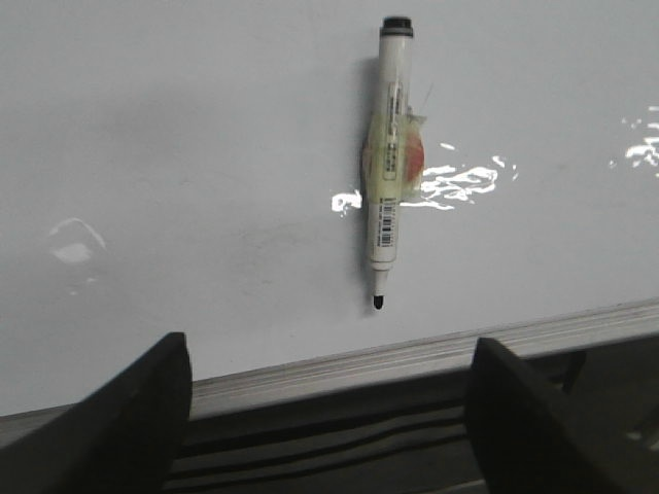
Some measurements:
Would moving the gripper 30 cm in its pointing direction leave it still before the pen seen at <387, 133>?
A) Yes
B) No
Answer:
B
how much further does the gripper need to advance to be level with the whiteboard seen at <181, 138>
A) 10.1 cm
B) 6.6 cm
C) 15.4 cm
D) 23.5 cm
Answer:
C
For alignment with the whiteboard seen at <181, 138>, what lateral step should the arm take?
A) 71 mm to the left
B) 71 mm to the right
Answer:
A
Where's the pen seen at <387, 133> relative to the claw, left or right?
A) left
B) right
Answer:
B
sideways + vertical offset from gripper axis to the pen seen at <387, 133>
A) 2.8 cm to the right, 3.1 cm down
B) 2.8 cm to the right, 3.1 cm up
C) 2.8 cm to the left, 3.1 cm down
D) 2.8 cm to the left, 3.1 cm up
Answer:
B
